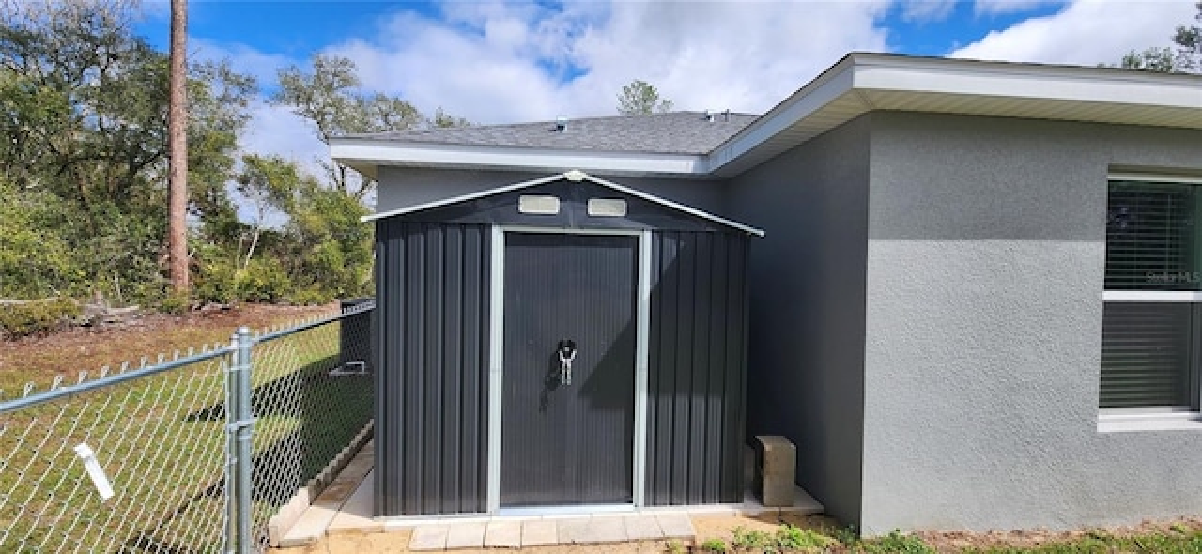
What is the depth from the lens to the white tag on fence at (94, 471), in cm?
174.5
